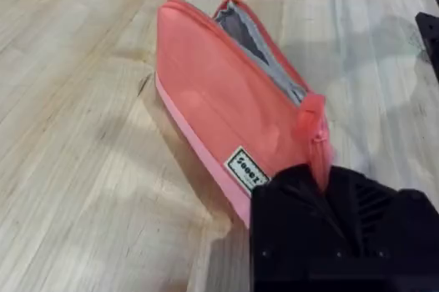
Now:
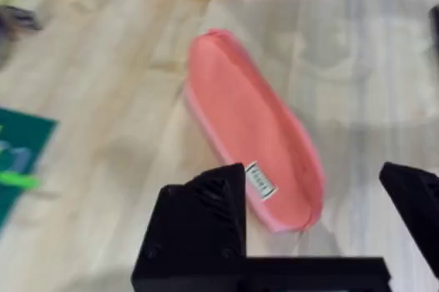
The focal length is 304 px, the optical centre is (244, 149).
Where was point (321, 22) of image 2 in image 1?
[306, 22]
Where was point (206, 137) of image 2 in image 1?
[177, 130]
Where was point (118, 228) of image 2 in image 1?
[52, 241]
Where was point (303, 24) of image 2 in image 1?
[286, 22]
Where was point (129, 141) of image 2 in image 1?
[78, 133]
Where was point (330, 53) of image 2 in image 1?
[317, 50]
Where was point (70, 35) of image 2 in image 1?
[16, 17]
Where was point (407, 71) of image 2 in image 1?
[400, 70]
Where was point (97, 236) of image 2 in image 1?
[18, 253]
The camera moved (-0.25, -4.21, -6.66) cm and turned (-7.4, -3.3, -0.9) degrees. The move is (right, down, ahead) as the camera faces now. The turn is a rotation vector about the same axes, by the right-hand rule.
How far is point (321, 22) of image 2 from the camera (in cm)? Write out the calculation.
Same point in image 1: (306, 22)
Lens distortion: small
With the camera's turn undone = (306, 22) rotated by (7.4, 3.3, 0.9) degrees = (332, -28)
Parallax in y = -28 - 22 = -50 px
Pixels from centre = -28 - 149 = -177 px
Depth = (focal length · move down - pixels from centre · move ahead) / parallax = (304 · (-4.21) - (-177) · (-6.66)) / (-50) = (-1279.84 - 1178.82) / (-50) = -2458.66 / (-50) = 49.2 cm
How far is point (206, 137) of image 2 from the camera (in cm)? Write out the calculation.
Same point in image 1: (177, 130)
Lens distortion: small
With the camera's turn undone = (177, 130) rotated by (7.4, 3.3, 0.9) degrees = (195, 90)
Parallax in y = 90 - 137 = -47 px
Pixels from centre = 90 - 149 = -59 px
Depth = (focal length · move down - pixels from centre · move ahead) / parallax = (304 · (-4.21) - (-59) · (-6.66)) / (-47) = (-1279.84 - 392.94) / (-47) = -1672.78 / (-47) = 35.6 cm
